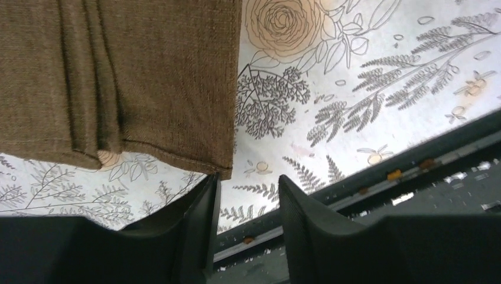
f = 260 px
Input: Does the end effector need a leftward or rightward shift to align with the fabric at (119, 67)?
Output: For the fabric at (119, 67), it's left.
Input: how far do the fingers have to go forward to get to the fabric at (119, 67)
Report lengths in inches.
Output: Roughly 1.5 in.
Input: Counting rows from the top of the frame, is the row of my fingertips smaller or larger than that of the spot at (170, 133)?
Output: The row number is larger for the fingertips.
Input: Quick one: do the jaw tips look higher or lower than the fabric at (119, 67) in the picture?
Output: In the picture, the jaw tips appear lower than the fabric at (119, 67).
